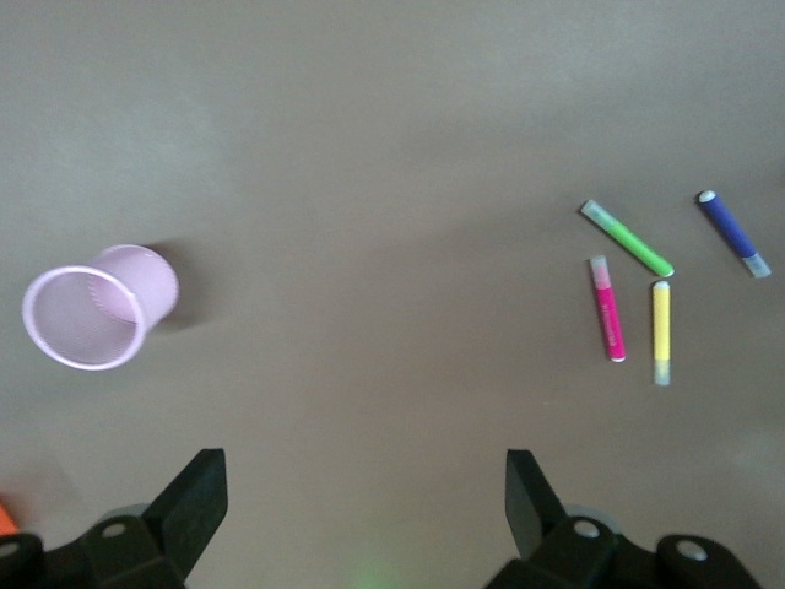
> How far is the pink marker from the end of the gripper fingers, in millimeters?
about 449 millimeters
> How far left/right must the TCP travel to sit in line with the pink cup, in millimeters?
left: 282 millimeters
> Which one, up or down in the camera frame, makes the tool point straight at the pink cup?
up
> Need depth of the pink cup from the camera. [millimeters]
about 447 millimeters
